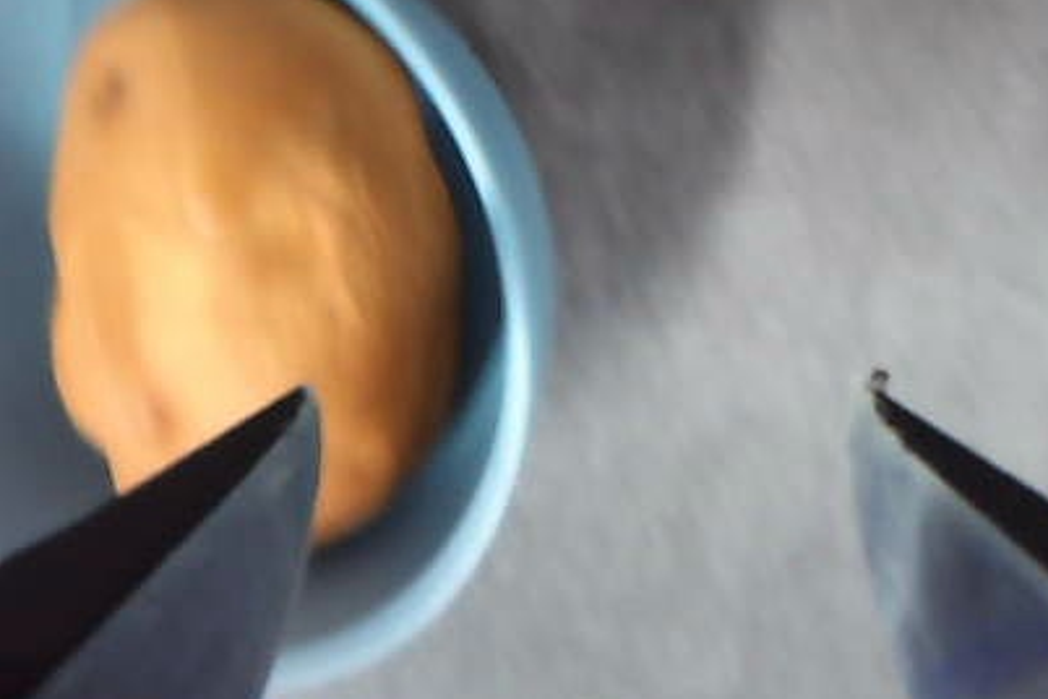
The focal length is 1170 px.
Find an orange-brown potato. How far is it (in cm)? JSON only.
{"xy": [256, 243], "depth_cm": 16.7}
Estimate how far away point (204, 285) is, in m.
0.167
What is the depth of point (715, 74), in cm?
19.8
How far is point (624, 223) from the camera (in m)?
0.209
